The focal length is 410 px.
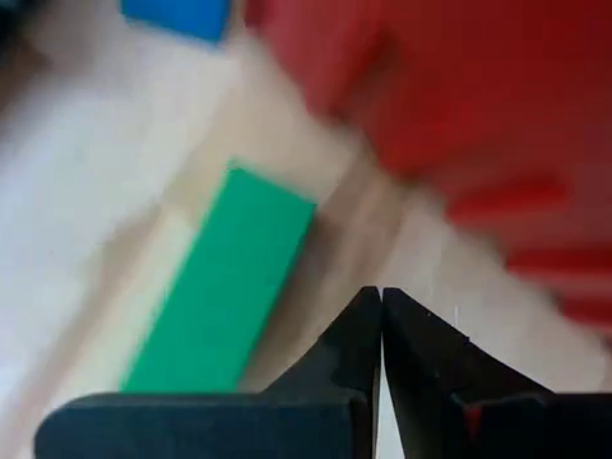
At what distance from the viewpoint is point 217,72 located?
0.140 metres

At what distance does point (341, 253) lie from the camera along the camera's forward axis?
144mm

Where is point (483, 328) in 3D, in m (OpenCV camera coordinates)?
(0.068, 0.038, 0.152)

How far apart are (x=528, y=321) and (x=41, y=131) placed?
0.181 meters

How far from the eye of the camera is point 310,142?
0.145 m

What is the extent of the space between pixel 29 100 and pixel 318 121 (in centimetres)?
8.8

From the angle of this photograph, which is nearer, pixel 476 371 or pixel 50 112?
pixel 476 371

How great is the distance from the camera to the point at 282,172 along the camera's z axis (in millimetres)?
142

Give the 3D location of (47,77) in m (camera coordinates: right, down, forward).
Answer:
(-0.078, -0.046, 0.131)

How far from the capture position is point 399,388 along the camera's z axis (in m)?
0.080

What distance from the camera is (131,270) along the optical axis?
0.432 feet

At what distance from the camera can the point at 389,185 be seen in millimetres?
149

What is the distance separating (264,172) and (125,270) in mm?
53

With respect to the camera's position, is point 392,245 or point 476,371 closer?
point 476,371

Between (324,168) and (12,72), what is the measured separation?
98 millimetres

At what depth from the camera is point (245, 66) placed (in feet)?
0.467

